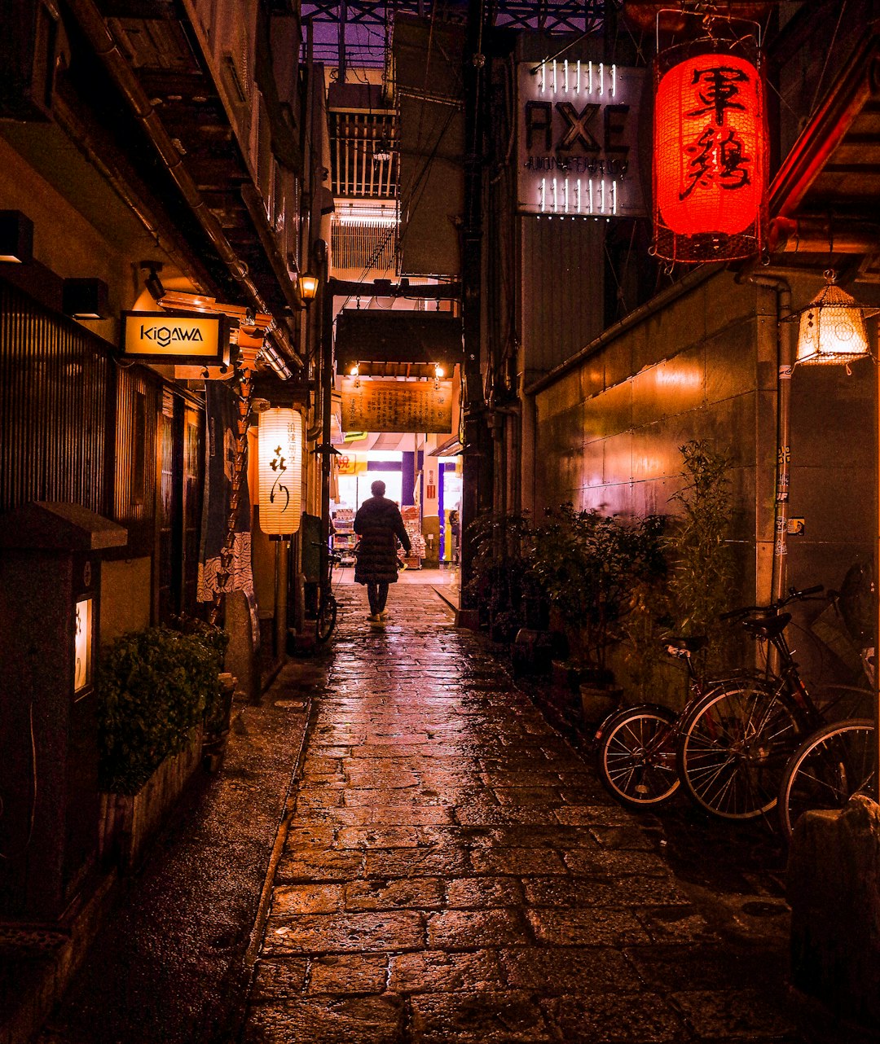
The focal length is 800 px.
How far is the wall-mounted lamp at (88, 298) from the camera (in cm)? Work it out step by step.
Edges: (62, 297), (108, 297)
True size ≈ 32.5 cm
Size in the image = 108 - 62 = 46 px
Depth = focal length * true size / size in the image = 800 * 32.5 / 46 = 565.2 cm
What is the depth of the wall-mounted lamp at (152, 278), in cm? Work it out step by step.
Edges: (154, 260), (156, 302)
True size ≈ 42.4 cm
Size in the image = sqrt((156 - 154)^2 + (302 - 260)^2) = 42 px
Depth = focal length * true size / size in the image = 800 * 42.4 / 42 = 807.6 cm
